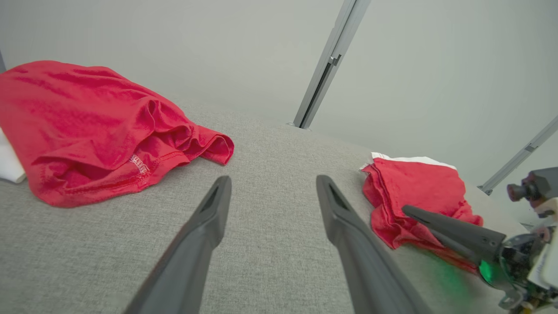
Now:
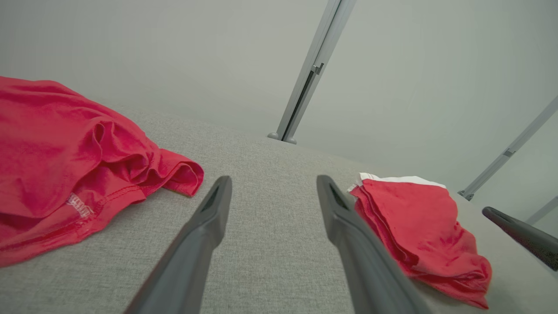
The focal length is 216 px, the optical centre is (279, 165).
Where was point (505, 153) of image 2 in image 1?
[527, 148]
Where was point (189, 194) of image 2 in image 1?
[222, 163]
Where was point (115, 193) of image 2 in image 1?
[167, 155]
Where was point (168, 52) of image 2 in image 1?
[194, 45]
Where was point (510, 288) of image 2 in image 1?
hidden
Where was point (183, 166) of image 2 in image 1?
[218, 138]
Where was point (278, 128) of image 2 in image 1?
[295, 118]
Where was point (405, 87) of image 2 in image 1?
[422, 78]
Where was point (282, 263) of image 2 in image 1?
[301, 221]
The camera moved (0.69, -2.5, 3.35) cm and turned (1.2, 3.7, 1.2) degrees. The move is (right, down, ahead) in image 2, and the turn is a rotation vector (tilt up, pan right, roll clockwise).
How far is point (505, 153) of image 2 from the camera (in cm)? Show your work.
Match in image 1: (527, 148)
Lens distortion: too large to triangulate
Depth by eye ≈ 95.6 cm
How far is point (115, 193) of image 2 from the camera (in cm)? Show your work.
Match in image 1: (167, 155)
Lens distortion: small
Without the rotation = (167, 155) rotated by (-1.2, -3.7, -1.2) degrees = (149, 162)
Shift in x = 149 − 115 = 34 px
Pixels from centre = 149 − 279 = -130 px
Depth = (focal length × move right − pixels from centre × move ahead) ÷ shift = (216 × 0.69 − (-130) × 3.35) ÷ 34 = (149.04 − (-435.5)) ÷ 34 = 584.54 ÷ 34 = 17.2 cm
